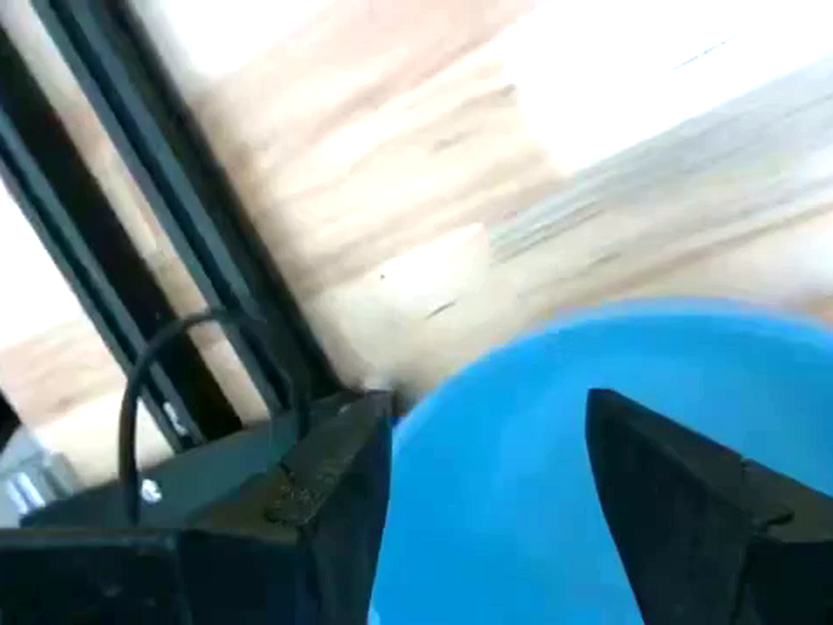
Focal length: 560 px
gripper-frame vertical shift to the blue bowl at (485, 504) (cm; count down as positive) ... 7.1
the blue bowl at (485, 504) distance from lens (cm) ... 19.4
